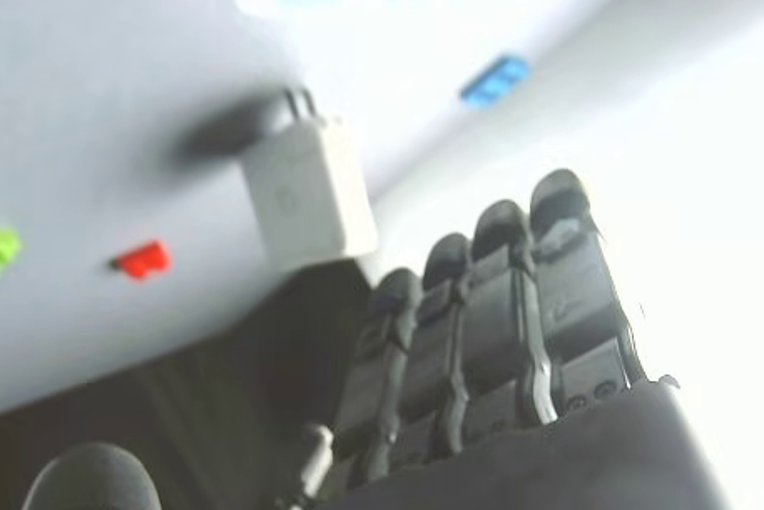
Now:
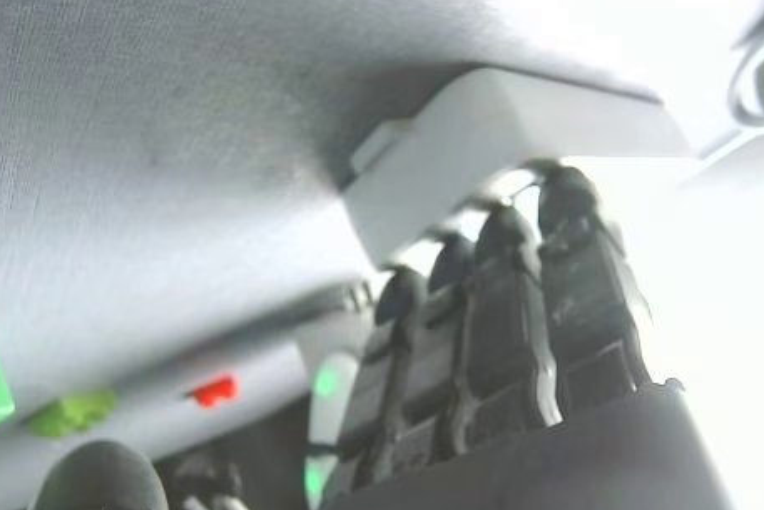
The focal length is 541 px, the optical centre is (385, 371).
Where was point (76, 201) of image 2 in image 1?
out of view
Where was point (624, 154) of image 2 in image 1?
out of view
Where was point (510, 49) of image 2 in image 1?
out of view
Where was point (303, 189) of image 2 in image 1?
out of view
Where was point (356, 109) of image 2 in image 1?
out of view
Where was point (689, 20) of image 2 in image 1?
out of view
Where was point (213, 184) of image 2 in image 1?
out of view
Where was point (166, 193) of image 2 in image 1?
out of view
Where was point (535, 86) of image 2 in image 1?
out of view
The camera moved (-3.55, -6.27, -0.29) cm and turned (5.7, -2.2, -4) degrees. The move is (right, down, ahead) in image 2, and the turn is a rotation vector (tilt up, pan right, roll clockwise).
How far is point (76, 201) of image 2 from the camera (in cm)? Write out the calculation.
Same point in image 1: out of view, so can't triangulate
Estimated depth ≈ 13.4 cm
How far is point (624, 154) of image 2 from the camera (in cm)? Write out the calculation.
Same point in image 1: out of view, so can't triangulate
Estimated depth ≈ 17.8 cm
